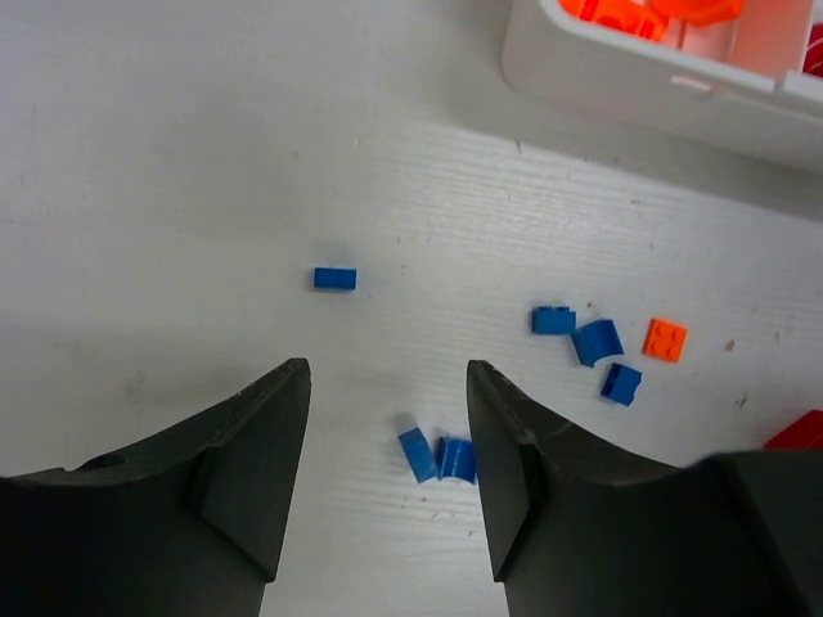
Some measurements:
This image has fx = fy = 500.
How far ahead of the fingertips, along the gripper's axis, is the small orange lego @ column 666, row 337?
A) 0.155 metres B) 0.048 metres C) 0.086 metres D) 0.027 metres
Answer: B) 0.048 metres
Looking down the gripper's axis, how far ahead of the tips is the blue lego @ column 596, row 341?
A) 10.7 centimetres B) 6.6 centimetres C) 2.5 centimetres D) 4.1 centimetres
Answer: D) 4.1 centimetres
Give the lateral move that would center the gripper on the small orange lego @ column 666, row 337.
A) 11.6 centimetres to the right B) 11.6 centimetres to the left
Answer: A) 11.6 centimetres to the right
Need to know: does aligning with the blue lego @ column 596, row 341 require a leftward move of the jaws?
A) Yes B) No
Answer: B) No
